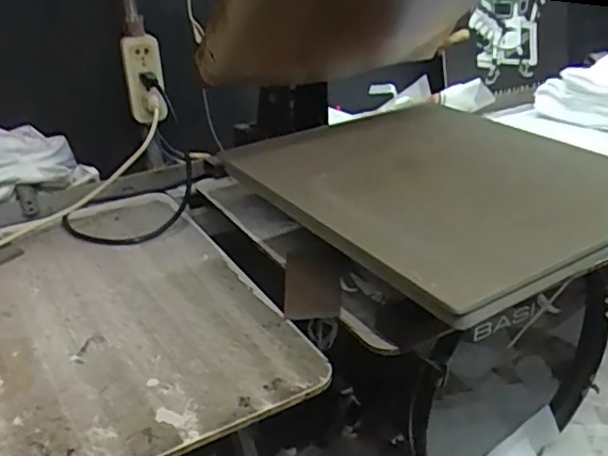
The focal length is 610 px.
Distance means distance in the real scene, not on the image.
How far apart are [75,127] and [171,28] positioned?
24.3 cm

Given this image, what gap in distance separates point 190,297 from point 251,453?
45.9 centimetres

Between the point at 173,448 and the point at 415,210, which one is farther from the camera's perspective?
the point at 415,210

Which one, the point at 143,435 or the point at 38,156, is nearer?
the point at 143,435

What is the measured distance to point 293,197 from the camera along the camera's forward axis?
2.184 ft

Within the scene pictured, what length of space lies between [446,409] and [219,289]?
1092 millimetres

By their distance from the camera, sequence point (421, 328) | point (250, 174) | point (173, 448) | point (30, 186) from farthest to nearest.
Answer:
point (30, 186), point (250, 174), point (421, 328), point (173, 448)

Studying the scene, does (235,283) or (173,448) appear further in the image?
(235,283)

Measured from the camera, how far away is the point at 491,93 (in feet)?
4.275

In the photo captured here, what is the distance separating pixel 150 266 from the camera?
0.808m

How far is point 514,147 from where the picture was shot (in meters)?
0.773

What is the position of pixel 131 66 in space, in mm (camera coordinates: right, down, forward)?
(-291, -273, 1037)

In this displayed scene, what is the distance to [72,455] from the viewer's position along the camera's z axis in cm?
52.9

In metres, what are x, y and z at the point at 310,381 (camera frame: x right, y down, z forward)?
(0.006, 0.151, 0.595)

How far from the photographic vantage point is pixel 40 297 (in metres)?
0.747

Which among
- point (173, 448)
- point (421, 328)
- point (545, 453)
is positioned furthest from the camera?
point (545, 453)

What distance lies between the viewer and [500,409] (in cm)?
157.3

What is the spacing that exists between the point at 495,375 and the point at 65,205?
4.132 feet

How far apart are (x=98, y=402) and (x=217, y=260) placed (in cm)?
26.4

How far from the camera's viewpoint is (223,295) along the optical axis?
73.6 centimetres

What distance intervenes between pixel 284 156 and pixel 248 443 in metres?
0.554

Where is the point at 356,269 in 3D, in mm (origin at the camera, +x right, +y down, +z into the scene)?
(63, 49, 727)

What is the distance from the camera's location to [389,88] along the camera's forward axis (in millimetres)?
1264
